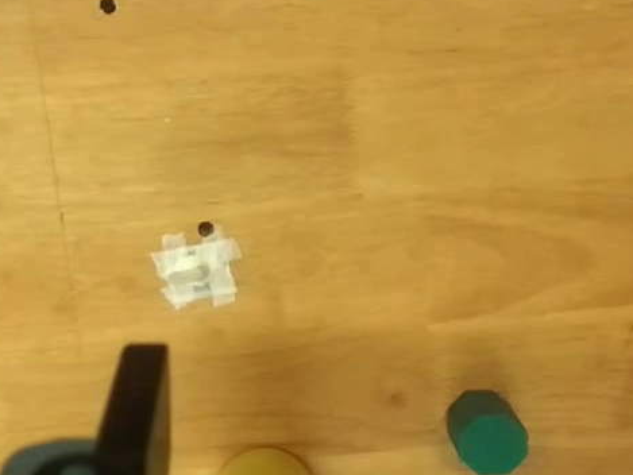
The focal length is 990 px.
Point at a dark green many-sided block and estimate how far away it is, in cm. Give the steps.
Pixel: (487, 437)
Opposite edges: (459, 394), (512, 473)
Size in the image = sqrt((512 - 459)^2 + (473 - 394)^2) = 95 px
Physical size ≈ 5.2 cm
Distance from the camera = focal length * physical size / size in the image = 990 * 5.2 / 95 = 54.2 cm
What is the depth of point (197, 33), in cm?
53.0
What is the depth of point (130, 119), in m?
0.54
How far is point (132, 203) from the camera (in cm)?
55.2
